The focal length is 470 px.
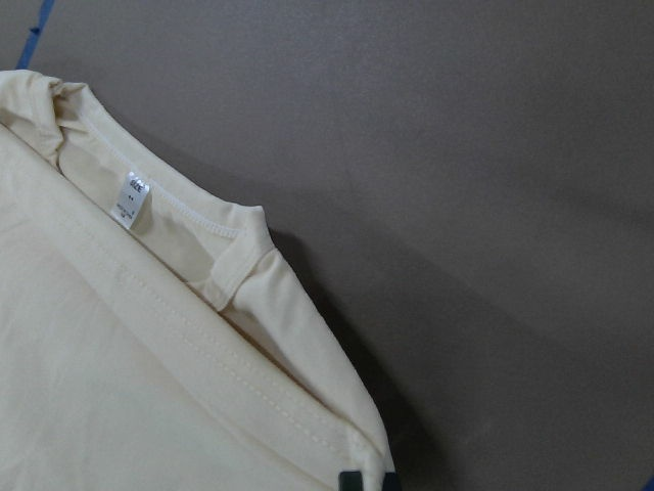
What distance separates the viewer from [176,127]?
9.88 inches

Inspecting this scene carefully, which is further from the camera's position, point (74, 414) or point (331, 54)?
point (74, 414)

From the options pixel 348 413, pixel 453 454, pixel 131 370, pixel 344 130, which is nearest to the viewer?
pixel 348 413

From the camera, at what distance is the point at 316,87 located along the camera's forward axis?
0.219 meters

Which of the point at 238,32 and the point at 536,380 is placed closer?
the point at 536,380

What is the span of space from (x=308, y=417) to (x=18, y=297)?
20.4 centimetres

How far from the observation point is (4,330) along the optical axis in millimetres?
276

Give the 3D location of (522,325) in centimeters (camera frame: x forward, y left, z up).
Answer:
(18.0, -7.4, -3.1)

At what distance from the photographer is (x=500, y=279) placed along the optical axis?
18.3 cm

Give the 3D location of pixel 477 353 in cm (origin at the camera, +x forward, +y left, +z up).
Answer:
(18.6, -5.9, -4.3)

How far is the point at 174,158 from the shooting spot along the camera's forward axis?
0.251 m

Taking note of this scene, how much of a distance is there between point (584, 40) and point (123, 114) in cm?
23.0

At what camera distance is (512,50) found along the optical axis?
0.186 meters

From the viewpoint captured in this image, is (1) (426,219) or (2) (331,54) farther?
(2) (331,54)

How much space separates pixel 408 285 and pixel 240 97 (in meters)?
0.124

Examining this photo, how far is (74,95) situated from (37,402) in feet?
0.574

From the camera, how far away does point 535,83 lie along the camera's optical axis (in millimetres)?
182

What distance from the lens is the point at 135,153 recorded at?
0.814 ft

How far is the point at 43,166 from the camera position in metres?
0.266

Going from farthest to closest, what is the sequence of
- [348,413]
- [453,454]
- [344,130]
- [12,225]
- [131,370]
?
[12,225], [131,370], [344,130], [453,454], [348,413]

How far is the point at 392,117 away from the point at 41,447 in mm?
254

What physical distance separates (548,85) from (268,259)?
0.129m

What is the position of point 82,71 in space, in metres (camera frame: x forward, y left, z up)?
(0.281, 0.146, 0.103)
